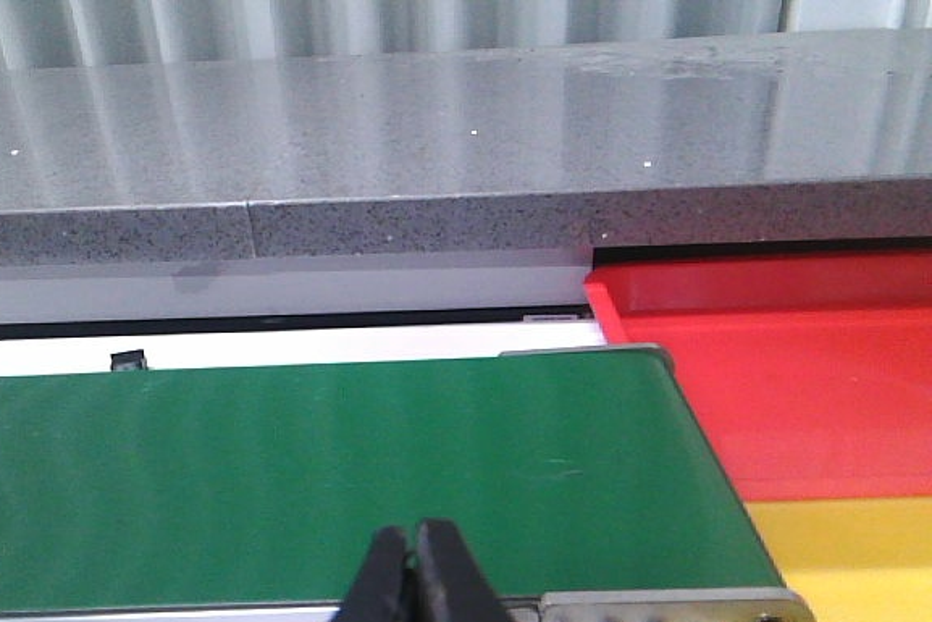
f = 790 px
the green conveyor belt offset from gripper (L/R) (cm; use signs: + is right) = -8
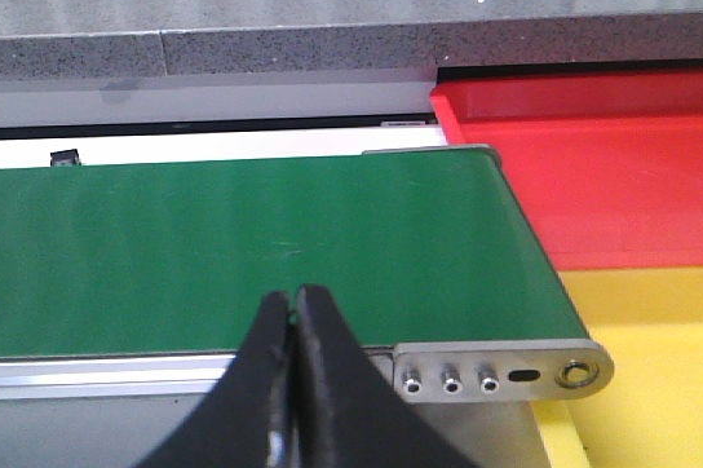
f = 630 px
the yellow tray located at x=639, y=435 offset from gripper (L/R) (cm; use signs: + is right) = +14
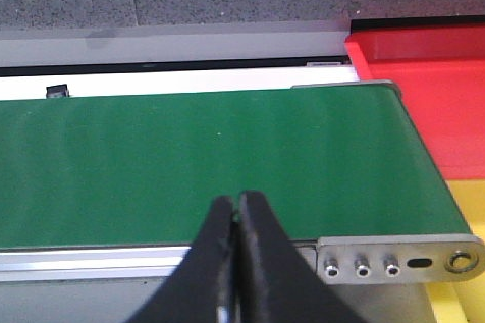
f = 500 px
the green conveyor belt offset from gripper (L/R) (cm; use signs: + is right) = -8
